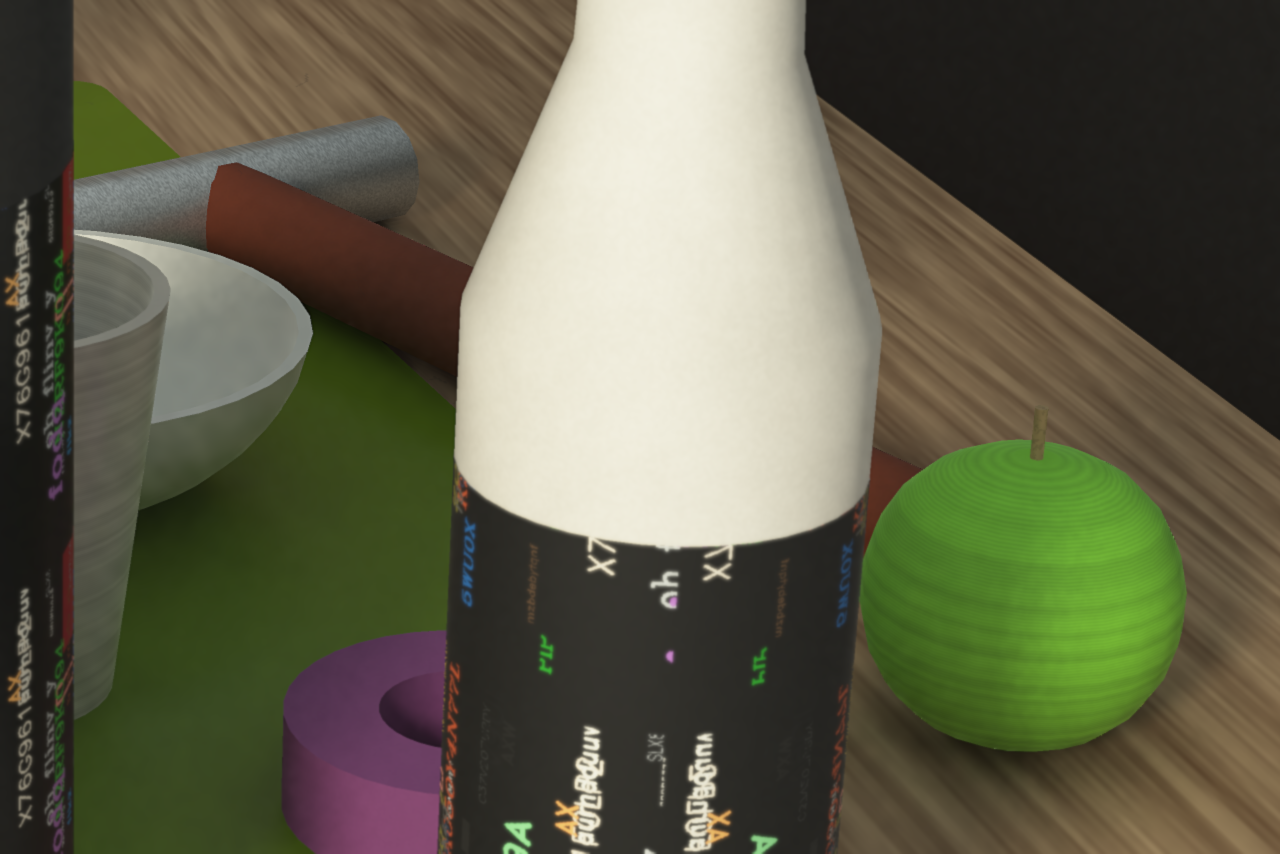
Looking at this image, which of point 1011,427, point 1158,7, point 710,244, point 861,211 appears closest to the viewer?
point 710,244

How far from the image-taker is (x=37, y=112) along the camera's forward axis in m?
0.514

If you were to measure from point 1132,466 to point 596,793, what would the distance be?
34.5 cm

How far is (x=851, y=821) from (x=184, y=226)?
0.301 metres

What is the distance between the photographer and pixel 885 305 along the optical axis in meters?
0.945

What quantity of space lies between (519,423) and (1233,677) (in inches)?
10.90

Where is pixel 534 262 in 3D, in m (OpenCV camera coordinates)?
(-0.014, -0.023, 0.519)

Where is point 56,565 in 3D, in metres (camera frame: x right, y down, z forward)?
(-0.084, 0.020, 0.546)

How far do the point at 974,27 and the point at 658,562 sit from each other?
0.902m

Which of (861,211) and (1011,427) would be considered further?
(861,211)

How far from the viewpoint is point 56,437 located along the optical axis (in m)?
0.539

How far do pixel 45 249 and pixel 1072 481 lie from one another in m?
0.244

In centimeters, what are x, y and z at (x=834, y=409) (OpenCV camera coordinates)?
(2.7, -0.2, 52.3)

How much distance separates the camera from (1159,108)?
1275 mm

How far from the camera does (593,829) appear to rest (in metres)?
0.537

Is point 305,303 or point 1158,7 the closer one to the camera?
point 305,303

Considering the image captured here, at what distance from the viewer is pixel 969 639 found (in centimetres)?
69.3

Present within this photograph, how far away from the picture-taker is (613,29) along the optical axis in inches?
20.12

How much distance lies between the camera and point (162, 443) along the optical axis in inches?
29.92

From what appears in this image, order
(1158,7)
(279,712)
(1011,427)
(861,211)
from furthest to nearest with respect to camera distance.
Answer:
(1158,7), (861,211), (1011,427), (279,712)

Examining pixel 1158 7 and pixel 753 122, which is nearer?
pixel 753 122

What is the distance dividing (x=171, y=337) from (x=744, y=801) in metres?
0.339

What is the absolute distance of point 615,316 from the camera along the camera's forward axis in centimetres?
51.2
